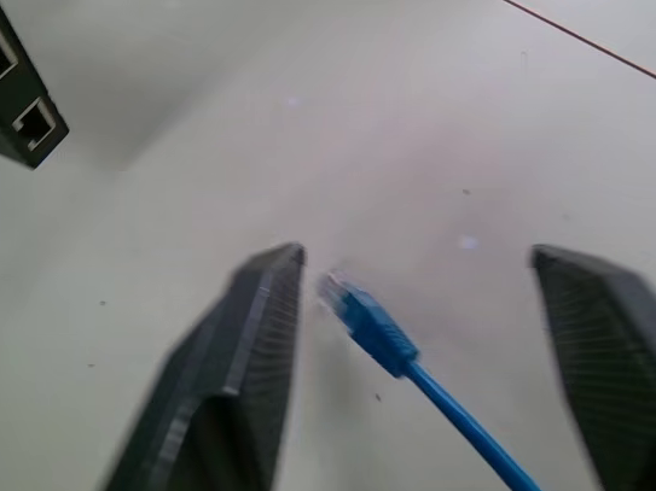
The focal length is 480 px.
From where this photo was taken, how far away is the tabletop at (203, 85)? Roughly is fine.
Roughly 21 cm from the viewpoint.
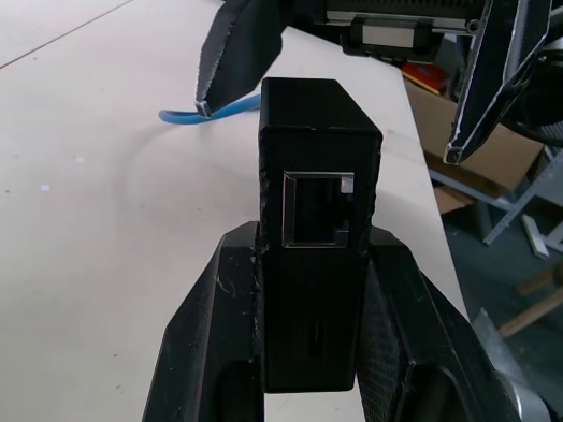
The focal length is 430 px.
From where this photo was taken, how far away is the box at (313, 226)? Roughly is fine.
Roughly 8 cm from the viewpoint.
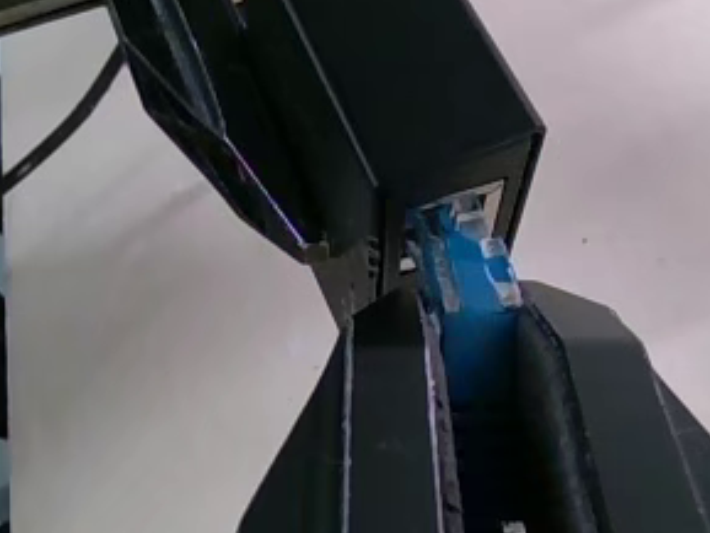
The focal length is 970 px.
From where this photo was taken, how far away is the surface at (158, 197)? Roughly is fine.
Roughly 30 cm from the viewpoint.
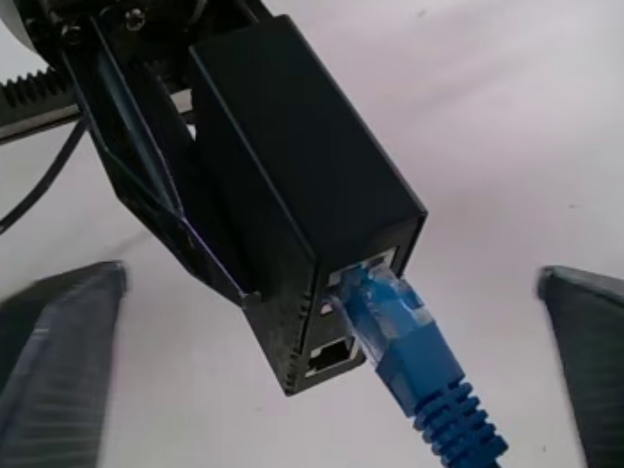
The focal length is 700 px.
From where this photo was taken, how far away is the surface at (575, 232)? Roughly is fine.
Roughly 25 cm from the viewpoint.
